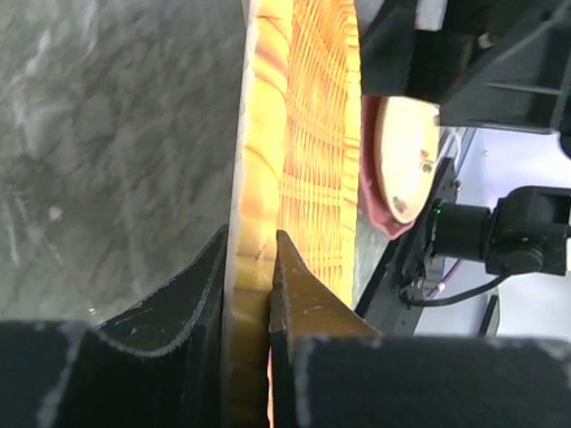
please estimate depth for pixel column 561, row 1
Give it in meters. 0.259 meters
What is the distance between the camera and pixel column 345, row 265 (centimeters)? 27.3 centimeters
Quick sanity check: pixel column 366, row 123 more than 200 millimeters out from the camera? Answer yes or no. yes
